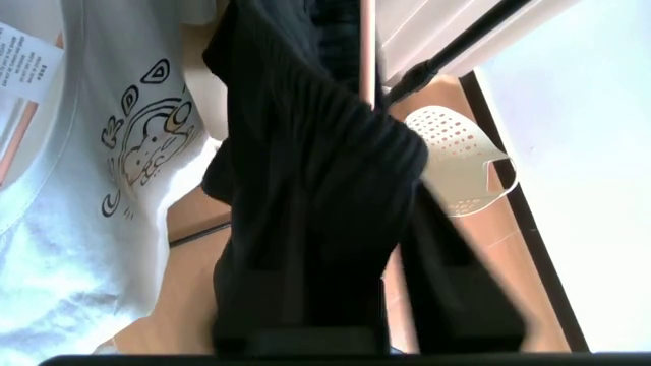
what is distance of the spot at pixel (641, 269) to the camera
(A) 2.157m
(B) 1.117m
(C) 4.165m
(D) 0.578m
B
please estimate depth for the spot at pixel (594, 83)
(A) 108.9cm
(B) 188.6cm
A
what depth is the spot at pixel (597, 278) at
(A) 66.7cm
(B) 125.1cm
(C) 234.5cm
B
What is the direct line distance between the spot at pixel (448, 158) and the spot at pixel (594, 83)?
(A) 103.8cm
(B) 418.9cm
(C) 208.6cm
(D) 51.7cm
D
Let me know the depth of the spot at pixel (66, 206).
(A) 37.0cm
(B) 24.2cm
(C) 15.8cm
B
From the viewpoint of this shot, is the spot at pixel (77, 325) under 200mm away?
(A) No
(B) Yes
A
